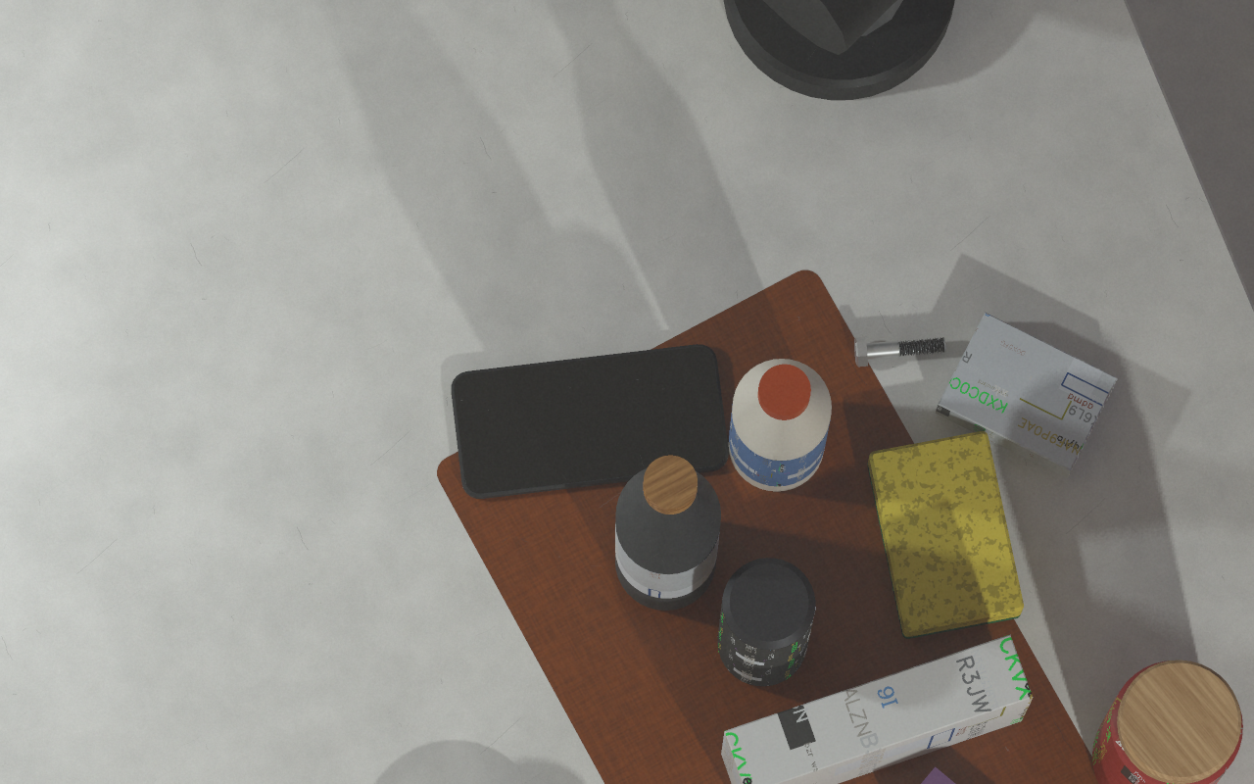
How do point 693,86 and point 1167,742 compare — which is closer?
point 1167,742

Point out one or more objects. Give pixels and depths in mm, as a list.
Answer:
- bottle (667,534): 3029 mm
- can (765,621): 3056 mm

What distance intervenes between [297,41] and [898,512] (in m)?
0.47

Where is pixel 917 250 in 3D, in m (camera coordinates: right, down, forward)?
(0.175, -0.085, 3.243)

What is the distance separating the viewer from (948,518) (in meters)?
3.18

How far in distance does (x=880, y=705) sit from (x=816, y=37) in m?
0.39

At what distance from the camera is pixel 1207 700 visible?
303.8cm

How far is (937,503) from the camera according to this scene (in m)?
3.18

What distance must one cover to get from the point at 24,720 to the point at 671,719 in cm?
38.2

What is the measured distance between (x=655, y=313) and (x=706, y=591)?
0.17 meters

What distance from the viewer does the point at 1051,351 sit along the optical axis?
320.3 centimetres

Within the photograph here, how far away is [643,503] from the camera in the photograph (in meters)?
3.01

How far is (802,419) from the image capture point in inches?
121.68

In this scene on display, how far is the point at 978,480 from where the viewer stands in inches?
125.38

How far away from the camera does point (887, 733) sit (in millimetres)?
3090

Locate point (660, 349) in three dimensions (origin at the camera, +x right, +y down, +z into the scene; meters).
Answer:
(0.020, -0.025, 3.221)
